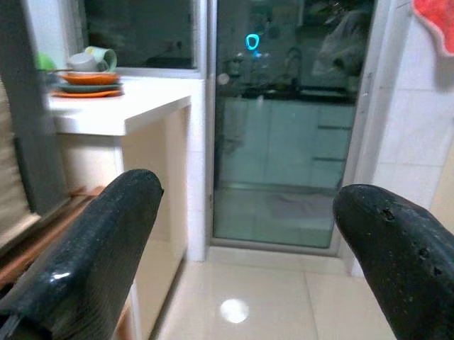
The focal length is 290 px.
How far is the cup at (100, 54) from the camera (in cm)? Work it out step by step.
True size ≈ 6.9 cm
Edge pixels: (99, 67), (102, 48)
Size in pixels = √((102 − 99)² + (67 − 48)²) = 19 px
Distance from the camera = focal length × true size ÷ size in pixels = 290 × 6.9 ÷ 19 = 105.3 cm
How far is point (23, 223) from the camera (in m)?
0.405
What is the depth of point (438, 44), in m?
0.864
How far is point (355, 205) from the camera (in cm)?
8.7
